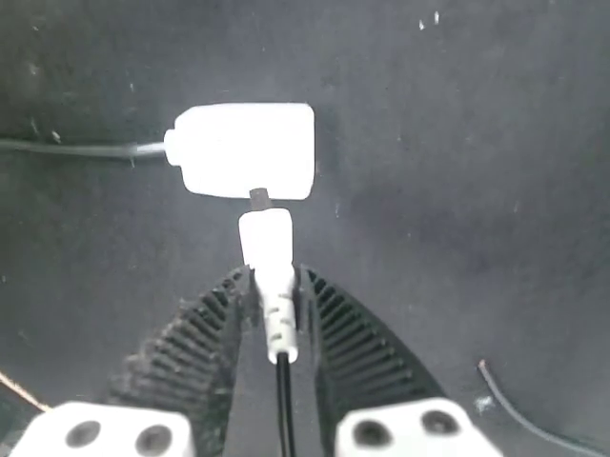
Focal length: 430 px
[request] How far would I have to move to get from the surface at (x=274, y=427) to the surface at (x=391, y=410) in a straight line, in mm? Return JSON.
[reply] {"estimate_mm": 200}
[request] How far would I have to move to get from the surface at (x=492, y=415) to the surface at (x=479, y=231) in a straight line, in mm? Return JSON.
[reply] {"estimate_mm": 120}
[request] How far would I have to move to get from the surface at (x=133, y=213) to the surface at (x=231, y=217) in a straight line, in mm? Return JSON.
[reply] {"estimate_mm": 44}
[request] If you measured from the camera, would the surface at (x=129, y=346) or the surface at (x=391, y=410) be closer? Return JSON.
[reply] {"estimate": "surface at (x=391, y=410)"}
